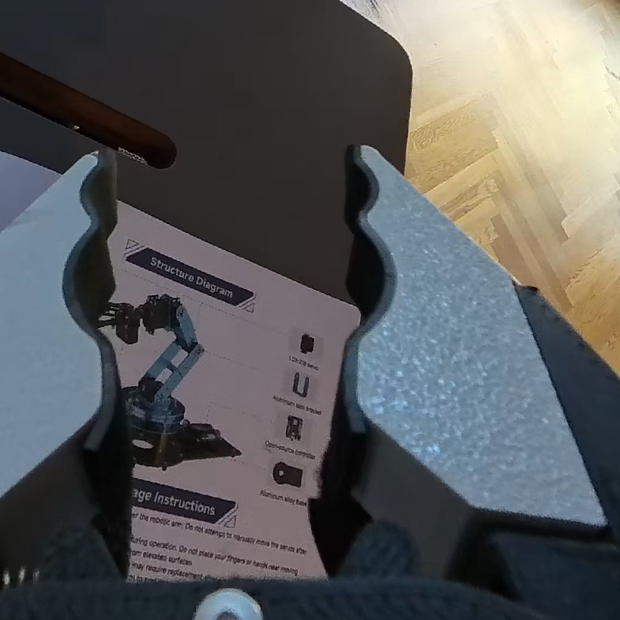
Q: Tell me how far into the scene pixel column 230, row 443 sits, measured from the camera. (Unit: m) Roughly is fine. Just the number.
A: 0.29
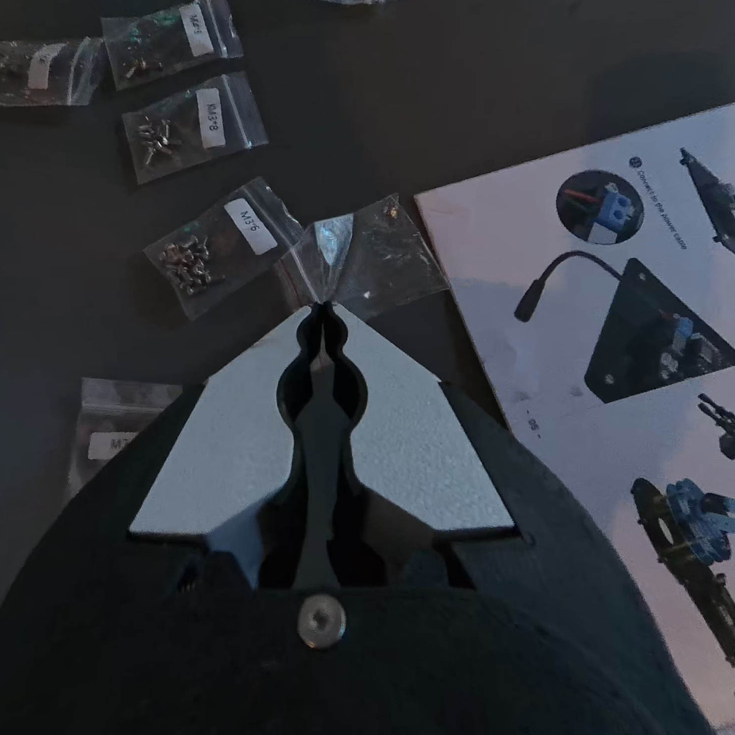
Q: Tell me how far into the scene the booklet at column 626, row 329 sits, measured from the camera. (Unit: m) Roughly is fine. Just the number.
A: 0.16
